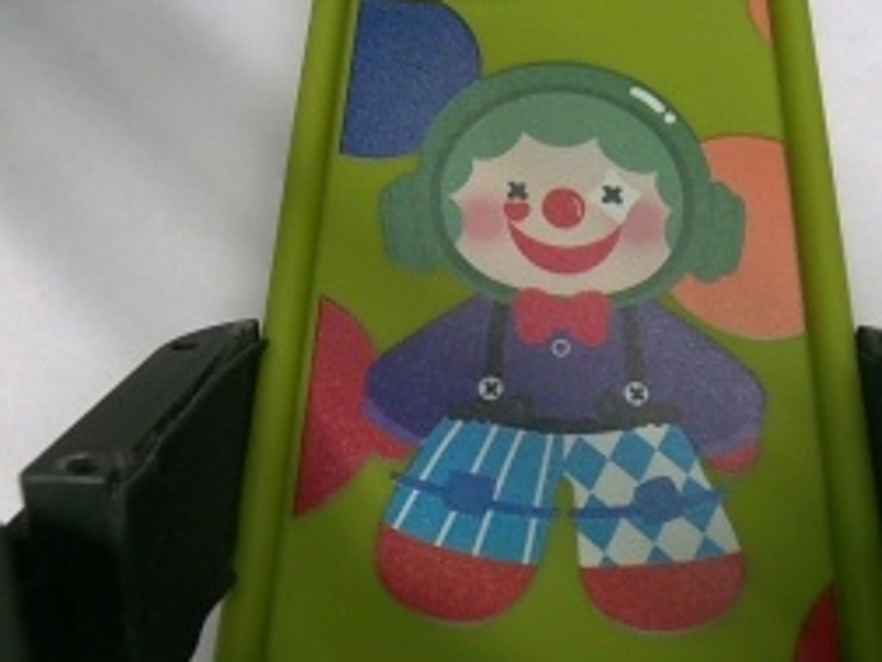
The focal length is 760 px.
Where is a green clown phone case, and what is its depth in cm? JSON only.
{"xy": [561, 530], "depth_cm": 7.6}
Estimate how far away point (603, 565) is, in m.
0.07
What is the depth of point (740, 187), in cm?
9.0
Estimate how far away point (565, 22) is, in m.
0.10
